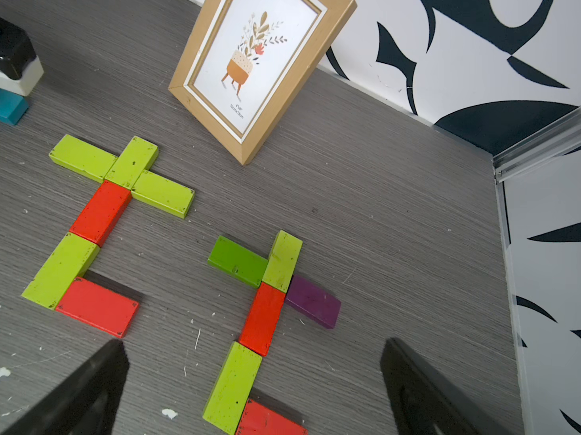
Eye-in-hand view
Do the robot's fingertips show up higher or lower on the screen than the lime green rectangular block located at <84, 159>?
lower
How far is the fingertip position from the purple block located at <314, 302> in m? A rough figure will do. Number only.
0.20
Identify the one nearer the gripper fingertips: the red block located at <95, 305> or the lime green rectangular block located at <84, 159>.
red block
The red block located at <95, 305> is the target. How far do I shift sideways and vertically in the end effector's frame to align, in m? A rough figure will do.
left by 0.15 / down by 0.09
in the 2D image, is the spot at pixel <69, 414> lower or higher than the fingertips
lower
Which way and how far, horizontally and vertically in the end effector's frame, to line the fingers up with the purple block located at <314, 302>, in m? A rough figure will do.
right by 0.06 / down by 0.13
